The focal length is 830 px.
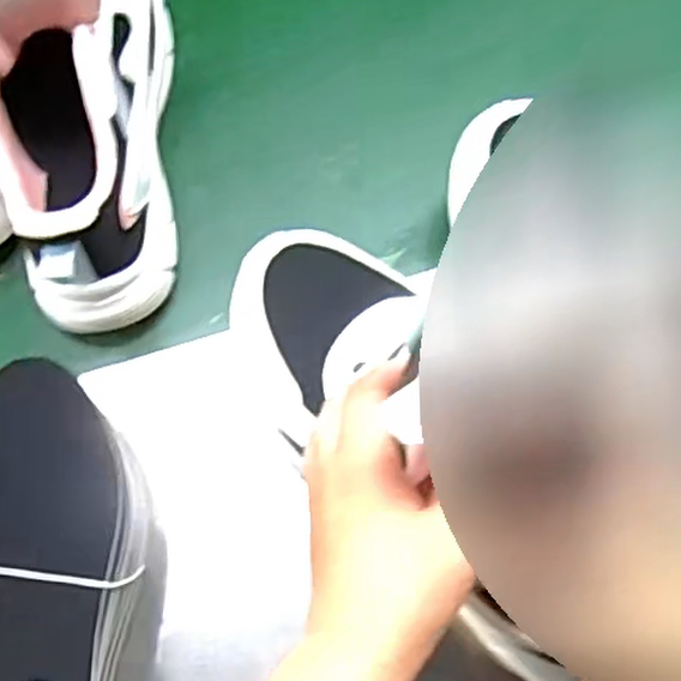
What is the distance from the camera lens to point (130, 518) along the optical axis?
393 mm

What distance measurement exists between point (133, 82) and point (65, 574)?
0.899ft

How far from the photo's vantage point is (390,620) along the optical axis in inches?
11.20

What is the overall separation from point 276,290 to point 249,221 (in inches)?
4.44

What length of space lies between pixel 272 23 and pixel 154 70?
0.090 meters

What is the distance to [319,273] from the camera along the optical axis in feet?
1.398

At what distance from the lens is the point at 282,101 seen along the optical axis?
54.4 centimetres

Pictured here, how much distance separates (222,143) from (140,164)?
7.9 cm

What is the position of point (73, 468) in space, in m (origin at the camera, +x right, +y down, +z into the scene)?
(-0.129, 0.061, 0.387)

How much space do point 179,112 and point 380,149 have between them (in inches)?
4.93

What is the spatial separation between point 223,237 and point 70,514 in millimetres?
206

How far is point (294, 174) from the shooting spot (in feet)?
1.748

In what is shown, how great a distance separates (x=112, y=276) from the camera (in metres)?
0.453

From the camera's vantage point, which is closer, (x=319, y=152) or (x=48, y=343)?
(x=48, y=343)

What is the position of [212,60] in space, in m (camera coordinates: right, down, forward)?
(-0.082, -0.172, 0.542)

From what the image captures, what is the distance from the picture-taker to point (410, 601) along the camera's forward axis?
0.939 feet

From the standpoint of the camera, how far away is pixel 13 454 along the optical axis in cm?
39.0

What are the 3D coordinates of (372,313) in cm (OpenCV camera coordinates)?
(1.3, -1.1, 41.1)

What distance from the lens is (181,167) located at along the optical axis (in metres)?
0.518
